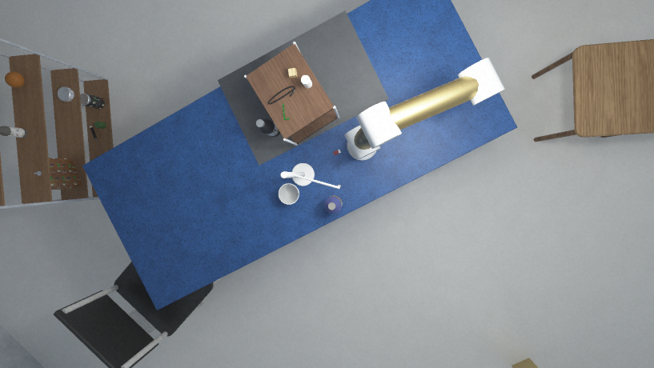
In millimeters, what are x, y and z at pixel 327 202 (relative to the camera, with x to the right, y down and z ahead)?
(3, 77, 1492)

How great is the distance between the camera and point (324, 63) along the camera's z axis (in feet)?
5.220

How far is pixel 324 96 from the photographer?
52.98 inches

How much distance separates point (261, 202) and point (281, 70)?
0.598 m

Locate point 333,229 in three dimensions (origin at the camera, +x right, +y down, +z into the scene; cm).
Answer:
(4.1, 29.4, 234.7)

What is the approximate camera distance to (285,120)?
136.2 centimetres

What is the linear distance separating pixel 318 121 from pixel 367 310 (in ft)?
4.494

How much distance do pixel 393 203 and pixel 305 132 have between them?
0.950 meters

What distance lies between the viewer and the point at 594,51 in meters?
1.739

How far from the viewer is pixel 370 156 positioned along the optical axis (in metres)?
1.551

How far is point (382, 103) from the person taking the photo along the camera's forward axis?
3.525 ft

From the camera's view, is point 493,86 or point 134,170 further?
point 134,170

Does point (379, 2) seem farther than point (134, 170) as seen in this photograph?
No

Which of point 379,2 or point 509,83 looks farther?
point 509,83

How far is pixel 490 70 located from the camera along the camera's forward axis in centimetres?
109.9

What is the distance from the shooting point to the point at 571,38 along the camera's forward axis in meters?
2.177

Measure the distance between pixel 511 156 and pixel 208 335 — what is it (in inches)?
90.56
